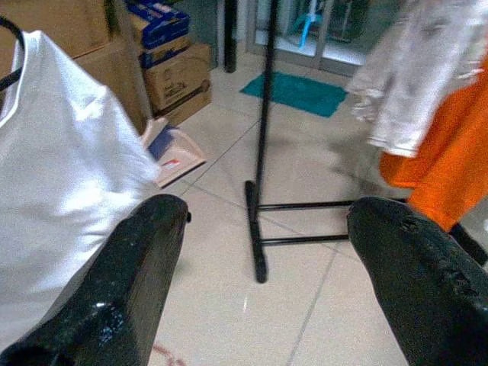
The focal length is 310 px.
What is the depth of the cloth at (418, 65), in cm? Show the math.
Physical size ≈ 17.8 cm
Endpoints: (382, 39), (454, 90)
Size in the image = √((454 - 382)² + (90 - 39)²) = 88 px
Depth = focal length · physical size / size in the image = 310 · 17.8 / 88 = 62.7 cm
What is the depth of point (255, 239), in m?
0.918
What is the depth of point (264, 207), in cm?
100.6
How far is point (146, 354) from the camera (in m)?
0.074
